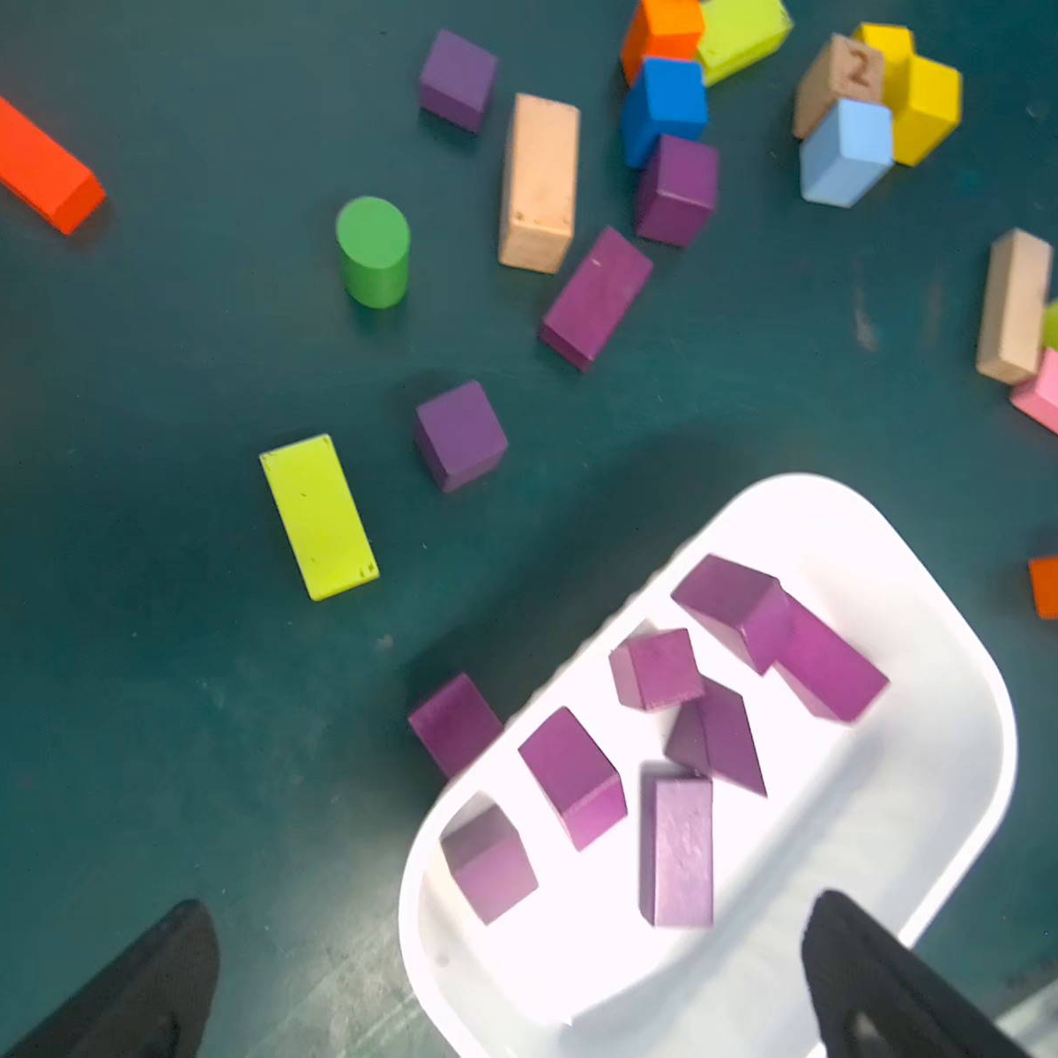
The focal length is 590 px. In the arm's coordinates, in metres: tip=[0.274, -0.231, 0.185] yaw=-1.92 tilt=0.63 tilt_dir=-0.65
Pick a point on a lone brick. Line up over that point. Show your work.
Lone brick: pixel (455, 723)
Spot straight below the gripper: (431, 758)
Offset right in the image ~ 0.009 m
Offset up in the image ~ 0.012 m
Image right, in the arm's axes = (cos(yaw), sin(yaw)) = (cos(-1.92), sin(-1.92)) = (-0.342, -0.940)
Image up, in the arm's axes = (-sin(yaw), cos(yaw)) = (0.940, -0.342)
Move = offset right * image right + offset up * image up = 0.009 * (-0.342, -0.940) + 0.012 * (0.940, -0.342) = (0.008, -0.013) m
Goal = tip + move = (0.274, -0.231) + (0.008, -0.013) = (0.282, -0.244) m
Distance to move = sqrt(0.008**2 + (-0.013)**2) = 0.015 m
Already lined up (within 0.02 m)? 0.015 < 0.02, so yes
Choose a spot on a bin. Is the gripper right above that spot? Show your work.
Bin: pixel (862, 825)
Spot straight below the gripper: (431, 758)
Offset right in the image ~ 0.200 m
Offset up in the image ~ -0.037 m
Image right, in the arm's axes = (cos(yaw), sin(yaw)) = (cos(-1.92), sin(-1.92)) = (-0.342, -0.940)
Image up, in the arm's axes = (-sin(yaw), cos(yaw)) = (0.940, -0.342)
Move = offset right * image right + offset up * image up = 0.200 * (-0.342, -0.940) + (-0.037) * (0.940, -0.342) = (-0.103, -0.175) m
Goal = tip + move = (0.274, -0.231) + (-0.103, -0.175) = (0.171, -0.406) m
Distance to move = sqrt((-0.103)**2 + (-0.175)**2) = 0.203 m
Lined up (within 0.02 m)? 0.203 >= 0.02, so no
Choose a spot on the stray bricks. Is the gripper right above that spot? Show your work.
Stray bricks: pixel (595, 297)
Spot straight below the gripper: (431, 758)
Offset right in the image ~ 0.075 m
Offset up in the image ~ 0.192 m
Image right, in the arm's axes = (cos(yaw), sin(yaw)) = (cos(-1.92), sin(-1.92)) = (-0.342, -0.940)
Image up, in the arm's axes = (-sin(yaw), cos(yaw)) = (0.940, -0.342)
Move = offset right * image right + offset up * image up = 0.075 * (-0.342, -0.940) + 0.192 * (0.940, -0.342) = (0.155, -0.136) m
Goal = tip + move = (0.274, -0.231) + (0.155, -0.136) = (0.429, -0.367) m
Distance to move = sqrt(0.155**2 + (-0.136)**2) = 0.206 m
Lined up (within 0.02 m)? 0.206 >= 0.02, so no
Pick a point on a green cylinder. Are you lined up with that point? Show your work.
Green cylinder: pixel (373, 252)
Spot straight below the gripper: (431, 758)
Offset right in the image ~ -0.027 m
Offset up in the image ~ 0.191 m
Image right, in the arm's axes = (cos(yaw), sin(yaw)) = (cos(-1.92), sin(-1.92)) = (-0.342, -0.940)
Image up, in the arm's axes = (-sin(yaw), cos(yaw)) = (0.940, -0.342)
Move = offset right * image right + offset up * image up = -0.027 * (-0.342, -0.940) + 0.191 * (0.940, -0.342) = (0.189, -0.040) m
Goal = tip + move = (0.274, -0.231) + (0.189, -0.040) = (0.463, -0.271) m
Distance to move = sqrt(0.189**2 + (-0.040)**2) = 0.193 m
Lined up (within 0.02 m)? 0.193 >= 0.02, so no
